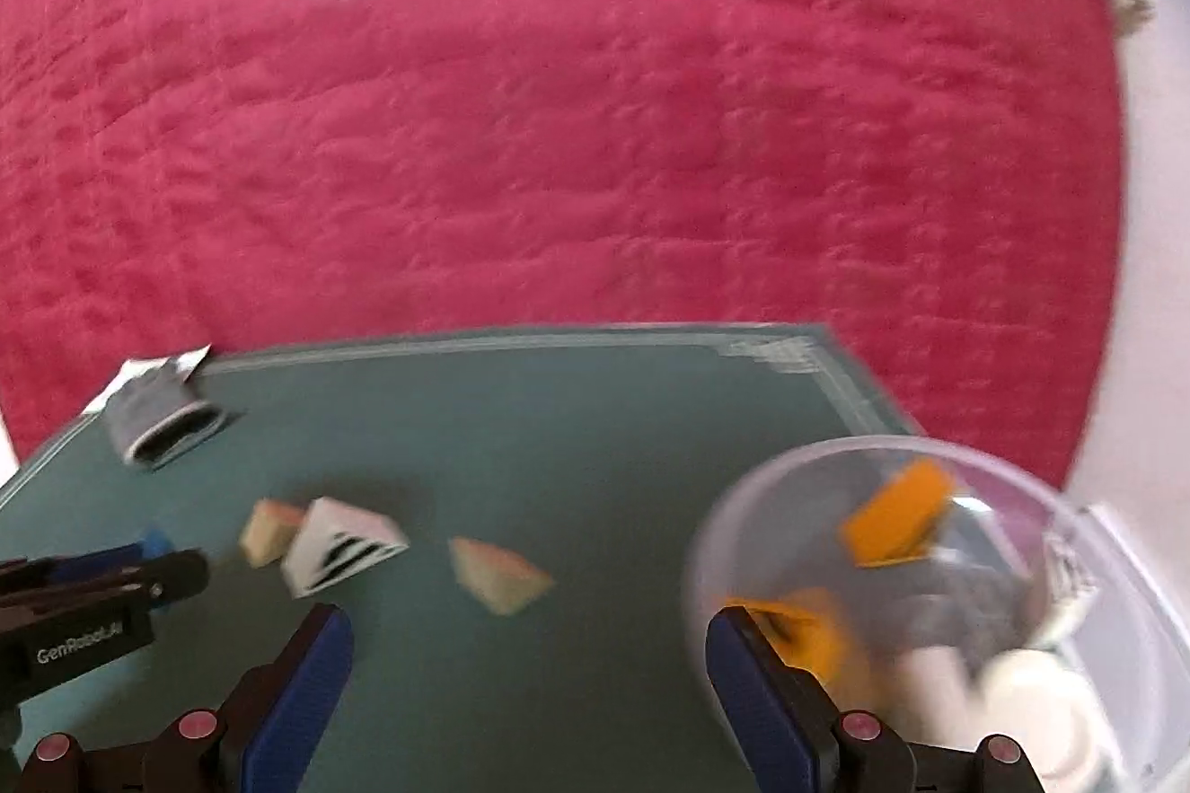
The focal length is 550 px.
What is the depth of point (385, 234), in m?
0.476
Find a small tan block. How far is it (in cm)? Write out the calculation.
Position in the image: (497, 577)
Opposite edges: (450, 545), (532, 601)
Size in pixels = sqrt((532 - 450)**2 + (601 - 545)**2) = 99 px
True size ~ 4.2 cm
Distance = focal length * true size / size in pixels = 550 * 4.2 / 99 = 23.3 cm
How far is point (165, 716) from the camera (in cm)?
18.0
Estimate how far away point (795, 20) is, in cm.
32.6
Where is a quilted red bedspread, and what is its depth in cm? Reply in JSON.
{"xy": [252, 99], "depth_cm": 40.5}
